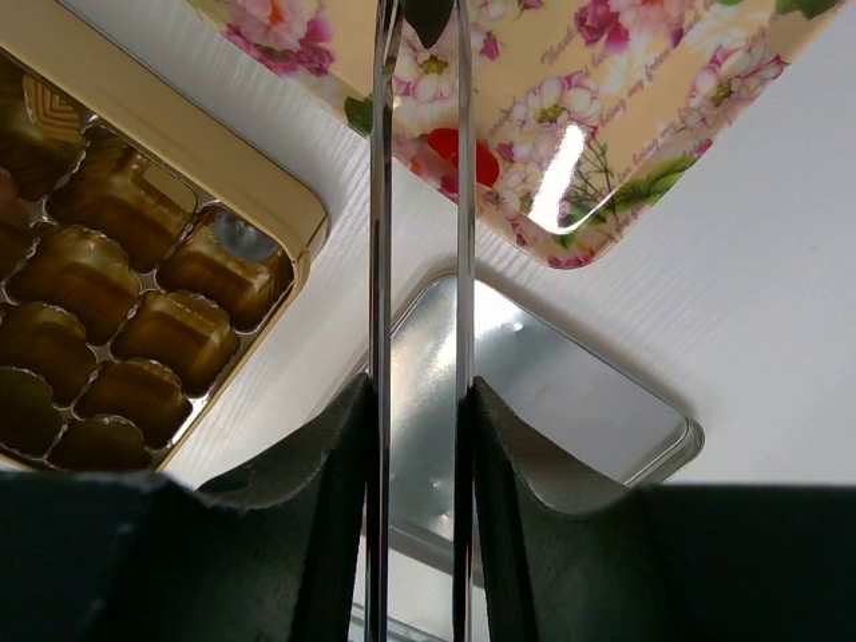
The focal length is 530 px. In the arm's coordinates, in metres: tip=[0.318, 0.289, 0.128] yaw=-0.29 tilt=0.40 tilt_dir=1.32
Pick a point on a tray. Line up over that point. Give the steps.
Tray: at (155, 254)
Where the gripper would land: (429, 252)
Offset right in the picture ≈ -0.105 m
Offset up in the picture ≈ 0.016 m
Picture right, in the arm's axes = (cos(yaw), sin(yaw)) = (cos(-0.29), sin(-0.29)) = (0.958, -0.286)
Picture up, in the arm's axes = (-sin(yaw), cos(yaw)) = (0.286, 0.958)
Move = offset right × picture right + offset up × picture up = -0.105 × (0.958, -0.286) + 0.016 × (0.286, 0.958) = (-0.096, 0.045) m
Target = tip + move = (0.318, 0.289) + (-0.096, 0.045) = (0.222, 0.334) m
Length of the move = √((-0.096)² + 0.045²) = 0.106 m
Lined up before the move (within 0.02 m)? 0.106 ≥ 0.02, so no
